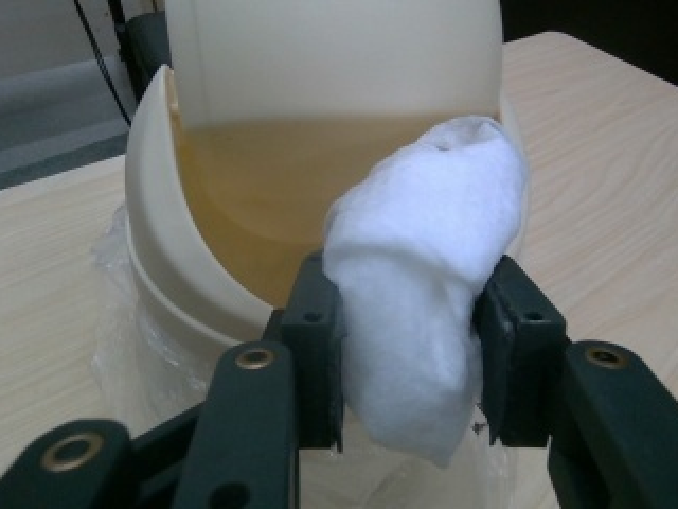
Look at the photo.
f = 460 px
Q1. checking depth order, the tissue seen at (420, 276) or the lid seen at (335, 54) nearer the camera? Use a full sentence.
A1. In the comparison between the tissue seen at (420, 276) and the lid seen at (335, 54), the closer to the camera is the tissue.

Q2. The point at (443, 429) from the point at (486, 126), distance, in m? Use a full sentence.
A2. The 3D distance between the point at (443, 429) and the point at (486, 126) comes to 0.064 meters.

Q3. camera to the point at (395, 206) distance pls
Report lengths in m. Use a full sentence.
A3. The camera's distance to the point at (395, 206) comes out to 0.087 meters.

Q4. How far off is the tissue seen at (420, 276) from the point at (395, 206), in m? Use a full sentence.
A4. The straight-line distance between the point at (395, 206) and the tissue seen at (420, 276) is 0.014 meters.

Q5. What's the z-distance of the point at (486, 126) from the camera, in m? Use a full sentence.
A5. The estimated depth of the point at (486, 126) from the camera is 0.099 meters.

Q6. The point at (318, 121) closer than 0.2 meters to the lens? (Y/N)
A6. Y.

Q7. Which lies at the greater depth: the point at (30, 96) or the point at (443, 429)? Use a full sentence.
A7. Of the point at (30, 96) and the point at (443, 429), the one farther from the camera is the point at (30, 96).

